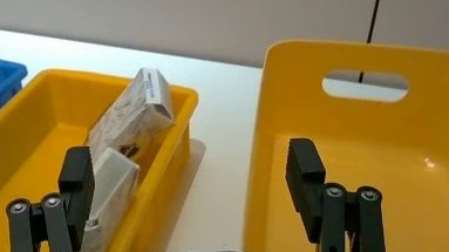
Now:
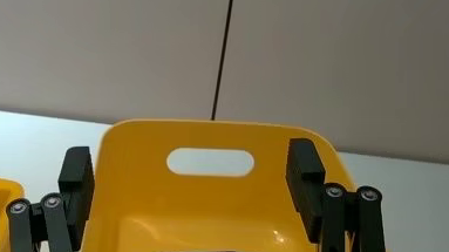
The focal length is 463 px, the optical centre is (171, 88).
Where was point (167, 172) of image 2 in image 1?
[320, 93]
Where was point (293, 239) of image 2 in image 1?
[443, 166]
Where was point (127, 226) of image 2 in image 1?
[280, 144]
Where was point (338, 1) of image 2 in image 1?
out of view
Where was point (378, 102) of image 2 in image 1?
out of view
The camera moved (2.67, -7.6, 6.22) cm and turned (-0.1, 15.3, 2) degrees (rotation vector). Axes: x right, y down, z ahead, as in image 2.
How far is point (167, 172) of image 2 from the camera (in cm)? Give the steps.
Match in image 1: (320, 93)
Lens distortion: small
Corrected for the turn = (320, 93) rotated by (0.1, -15.3, -2) degrees = (192, 89)
Shift in y = 89 − 172 = -83 px
Pixels from centre = 89 − 88 = 1 px
Depth = (focal length × move down − pixels from centre × move ahead) / shift = (463 × (-7.6) − 1 × 6.22) / (-83) = (-3518.8 − 6.22) / (-83) = -3525.02 / (-83) = 42.5 cm
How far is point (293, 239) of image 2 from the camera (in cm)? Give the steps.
Match in image 1: (443, 166)
Lens distortion: small
Corrected for the turn = (443, 166) rotated by (0.1, -15.3, -2) degrees = (298, 150)
Shift in y = 150 − 239 = -89 px
Pixels from centre = 150 − 88 = 62 px
Depth = (focal length × move down − pixels from centre × move ahead) / shift = (463 × (-7.6) − 62 × 6.22) / (-89) = (-3518.8 − 385.64) / (-89) = -3904.44 / (-89) = 43.9 cm
